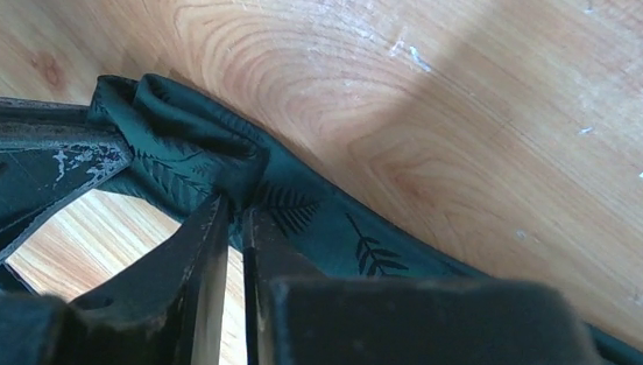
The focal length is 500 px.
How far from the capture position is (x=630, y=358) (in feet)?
0.430

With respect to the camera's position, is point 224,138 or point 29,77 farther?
point 29,77

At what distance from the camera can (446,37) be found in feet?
0.376

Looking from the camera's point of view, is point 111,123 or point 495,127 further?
point 111,123

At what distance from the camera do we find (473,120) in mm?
121

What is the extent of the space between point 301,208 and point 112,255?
0.097m

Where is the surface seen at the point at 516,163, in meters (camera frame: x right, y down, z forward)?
(0.044, -0.005, 0.122)

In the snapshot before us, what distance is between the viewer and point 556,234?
12.6cm

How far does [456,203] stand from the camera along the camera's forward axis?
0.131 m

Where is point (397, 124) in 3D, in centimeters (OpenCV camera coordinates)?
(1.9, -1.5, 12.8)

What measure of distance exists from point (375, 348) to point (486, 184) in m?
0.101

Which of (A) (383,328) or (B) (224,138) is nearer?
(A) (383,328)

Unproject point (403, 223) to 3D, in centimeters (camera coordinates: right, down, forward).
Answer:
(2.1, 1.1, 13.9)

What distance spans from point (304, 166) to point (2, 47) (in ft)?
0.407

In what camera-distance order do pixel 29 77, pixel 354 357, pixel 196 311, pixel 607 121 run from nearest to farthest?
pixel 354 357, pixel 196 311, pixel 607 121, pixel 29 77

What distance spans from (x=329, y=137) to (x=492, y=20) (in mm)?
49

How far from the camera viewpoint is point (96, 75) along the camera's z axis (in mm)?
157

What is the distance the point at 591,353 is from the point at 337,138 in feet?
0.341

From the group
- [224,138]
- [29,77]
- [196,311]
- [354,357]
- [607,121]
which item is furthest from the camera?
[29,77]

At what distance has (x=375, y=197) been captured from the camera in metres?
0.139

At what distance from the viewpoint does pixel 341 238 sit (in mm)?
138

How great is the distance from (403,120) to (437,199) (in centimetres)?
2.2

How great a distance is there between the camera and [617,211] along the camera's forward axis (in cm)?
11.9
